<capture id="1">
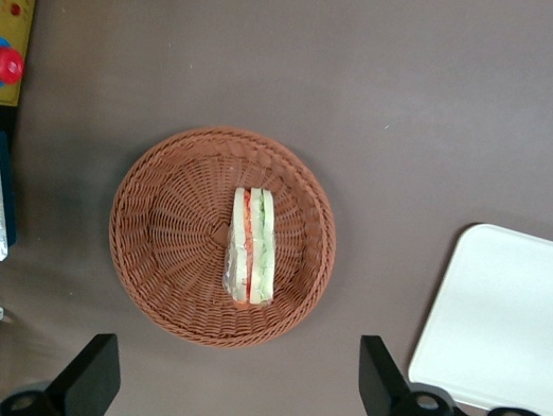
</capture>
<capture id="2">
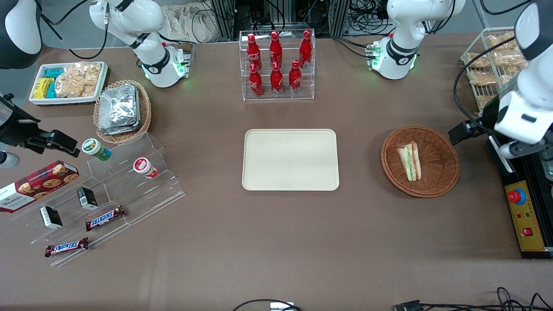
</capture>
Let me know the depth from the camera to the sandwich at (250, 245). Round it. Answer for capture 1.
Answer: Maybe 19 inches.
